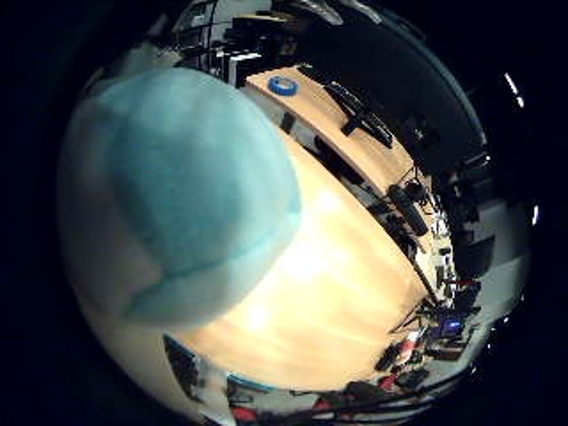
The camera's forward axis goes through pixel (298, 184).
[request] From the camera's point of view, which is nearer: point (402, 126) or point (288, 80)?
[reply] Comparing point (402, 126) with point (288, 80), the nearer to the camera is point (402, 126).
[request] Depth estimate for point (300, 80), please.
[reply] The image puts point (300, 80) at a depth of 520 mm.
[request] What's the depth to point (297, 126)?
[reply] Point (297, 126) has a depth from the camera of 1468 mm.
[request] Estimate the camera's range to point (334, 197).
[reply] The camera depth at point (334, 197) is 441 mm.
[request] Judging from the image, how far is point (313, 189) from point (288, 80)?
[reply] The distance of point (313, 189) from point (288, 80) is about 470 mm.
